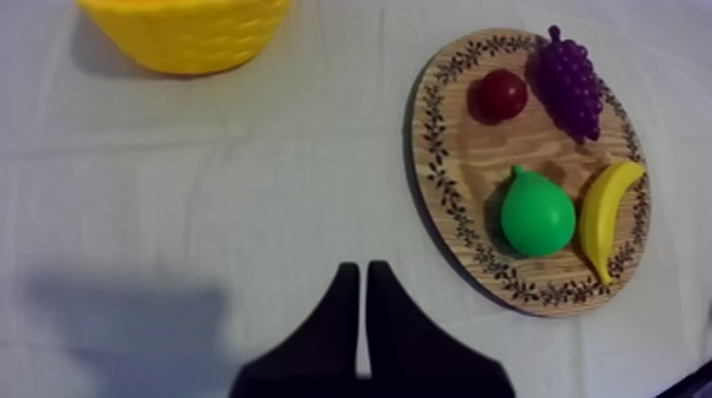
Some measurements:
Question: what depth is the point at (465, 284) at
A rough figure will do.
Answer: About 34 cm.

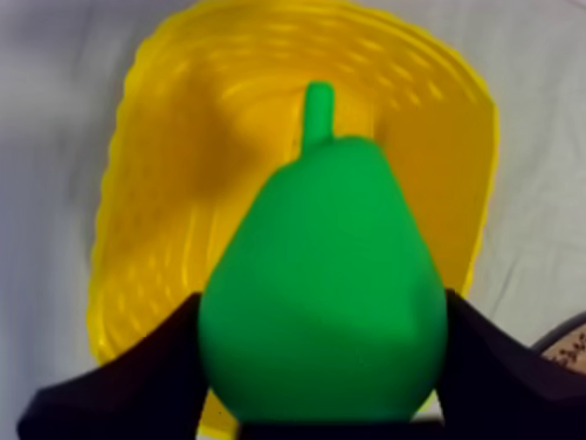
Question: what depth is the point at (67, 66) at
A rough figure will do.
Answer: About 30 cm.

